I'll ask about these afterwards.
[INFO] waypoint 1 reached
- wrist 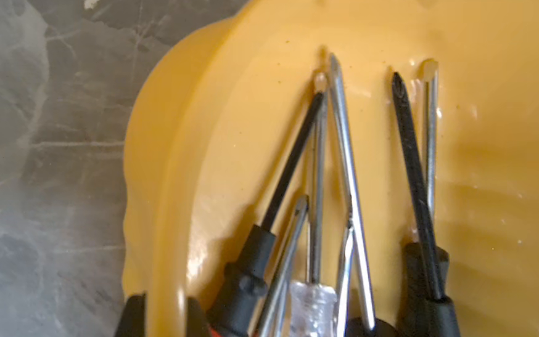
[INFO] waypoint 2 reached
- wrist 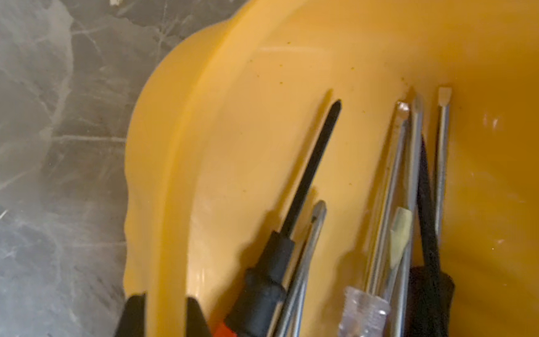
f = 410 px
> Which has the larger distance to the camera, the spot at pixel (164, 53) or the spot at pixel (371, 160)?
the spot at pixel (371, 160)
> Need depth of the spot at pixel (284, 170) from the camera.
18 cm
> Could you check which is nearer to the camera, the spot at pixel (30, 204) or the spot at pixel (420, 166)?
the spot at pixel (30, 204)
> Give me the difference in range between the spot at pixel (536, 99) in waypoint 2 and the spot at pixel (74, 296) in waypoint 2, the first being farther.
4 cm
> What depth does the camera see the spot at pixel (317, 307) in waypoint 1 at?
18 cm
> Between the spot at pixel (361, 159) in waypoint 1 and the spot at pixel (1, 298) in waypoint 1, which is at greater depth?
the spot at pixel (361, 159) in waypoint 1
